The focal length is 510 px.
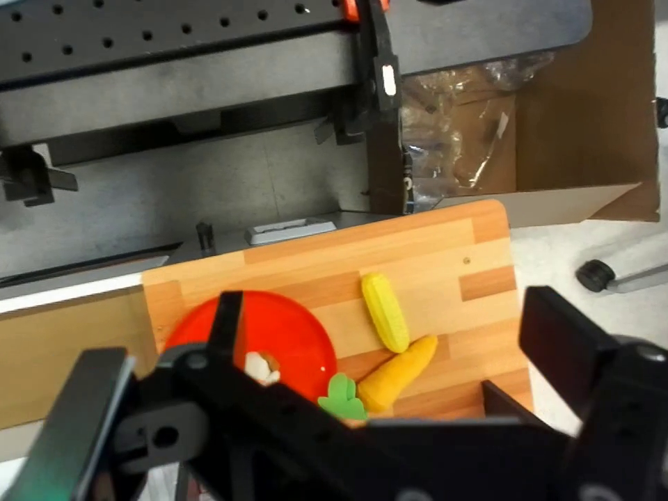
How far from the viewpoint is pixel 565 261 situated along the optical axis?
1.226 m

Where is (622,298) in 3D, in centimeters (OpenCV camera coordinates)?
(68.3, 11.4, 126.4)

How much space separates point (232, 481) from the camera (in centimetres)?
9.8

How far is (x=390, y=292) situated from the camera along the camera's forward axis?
0.533 metres

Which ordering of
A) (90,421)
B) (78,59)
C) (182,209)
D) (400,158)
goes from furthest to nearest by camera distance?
(182,209)
(400,158)
(78,59)
(90,421)

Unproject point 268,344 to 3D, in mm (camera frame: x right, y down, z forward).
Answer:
(-70, 100, 540)

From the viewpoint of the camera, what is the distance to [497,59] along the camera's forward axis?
1.338ft

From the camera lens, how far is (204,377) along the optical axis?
105mm

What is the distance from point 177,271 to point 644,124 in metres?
0.762

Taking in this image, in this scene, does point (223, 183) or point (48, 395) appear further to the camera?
point (223, 183)

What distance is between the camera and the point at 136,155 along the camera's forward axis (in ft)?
3.857

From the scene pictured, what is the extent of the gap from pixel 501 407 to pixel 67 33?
51.3 cm

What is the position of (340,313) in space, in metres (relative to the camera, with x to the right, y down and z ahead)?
(0.007, 0.068, 0.552)

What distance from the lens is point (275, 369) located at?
53.4cm

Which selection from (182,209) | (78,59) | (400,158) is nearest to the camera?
(78,59)

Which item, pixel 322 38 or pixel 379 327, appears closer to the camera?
pixel 322 38

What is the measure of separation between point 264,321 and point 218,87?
0.835ft

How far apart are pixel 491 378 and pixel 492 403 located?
0.032 meters

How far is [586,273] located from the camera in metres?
1.193

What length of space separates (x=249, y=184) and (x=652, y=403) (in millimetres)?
1179

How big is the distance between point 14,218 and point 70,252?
0.148 m

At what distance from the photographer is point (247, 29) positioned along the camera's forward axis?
0.365 m

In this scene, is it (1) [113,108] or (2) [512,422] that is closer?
(2) [512,422]
